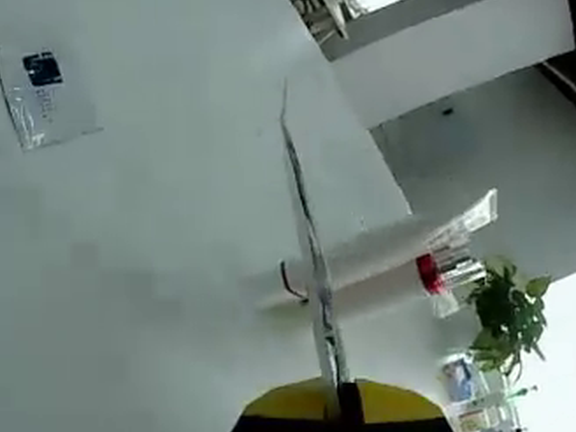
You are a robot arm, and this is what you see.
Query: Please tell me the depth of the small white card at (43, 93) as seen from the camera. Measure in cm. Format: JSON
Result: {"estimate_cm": 16}
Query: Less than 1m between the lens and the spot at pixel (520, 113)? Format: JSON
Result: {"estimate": false}
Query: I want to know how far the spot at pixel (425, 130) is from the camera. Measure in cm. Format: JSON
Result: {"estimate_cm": 339}
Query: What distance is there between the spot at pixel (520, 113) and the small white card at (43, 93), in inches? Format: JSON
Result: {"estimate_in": 147}
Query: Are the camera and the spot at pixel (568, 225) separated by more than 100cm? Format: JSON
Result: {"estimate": true}
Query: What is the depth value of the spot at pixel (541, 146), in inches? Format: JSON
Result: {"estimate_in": 104}
